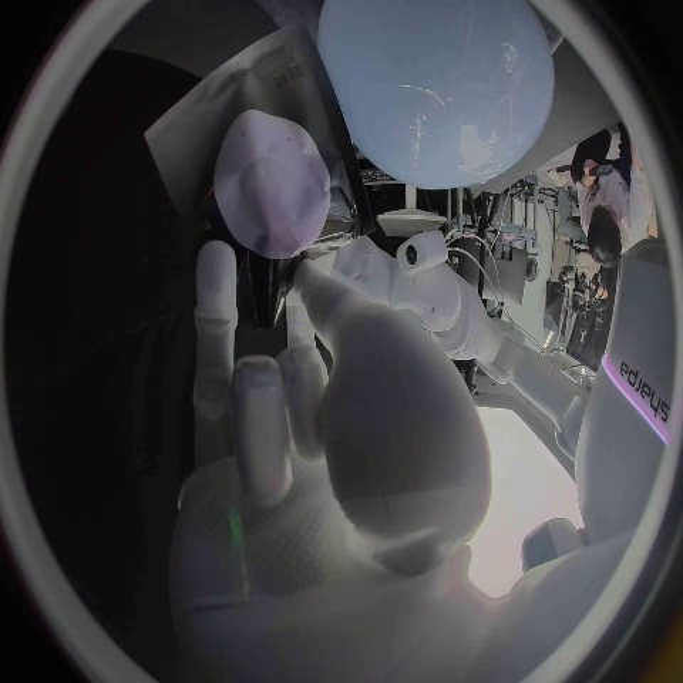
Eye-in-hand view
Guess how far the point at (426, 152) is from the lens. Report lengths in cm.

9.0 centimetres

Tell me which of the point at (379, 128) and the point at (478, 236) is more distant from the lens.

the point at (478, 236)

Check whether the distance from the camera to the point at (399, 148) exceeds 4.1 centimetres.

yes

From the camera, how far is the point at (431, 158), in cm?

9.2 centimetres

